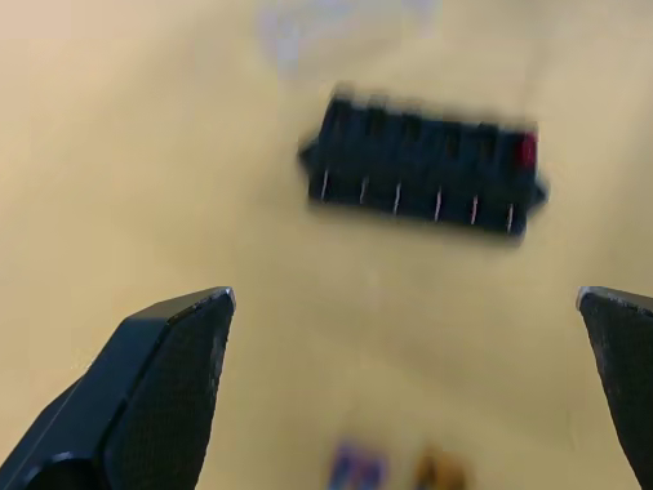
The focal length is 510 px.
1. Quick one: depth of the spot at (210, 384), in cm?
Approx. 8.9 cm.
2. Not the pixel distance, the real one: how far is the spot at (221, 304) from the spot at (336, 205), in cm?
Approx. 11.4 cm.
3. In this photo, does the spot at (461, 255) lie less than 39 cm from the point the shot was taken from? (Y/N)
Y.
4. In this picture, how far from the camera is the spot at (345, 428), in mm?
Approx. 163 mm.
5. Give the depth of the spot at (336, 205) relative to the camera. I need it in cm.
Approx. 20.5 cm.
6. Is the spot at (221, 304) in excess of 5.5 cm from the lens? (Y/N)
Y.
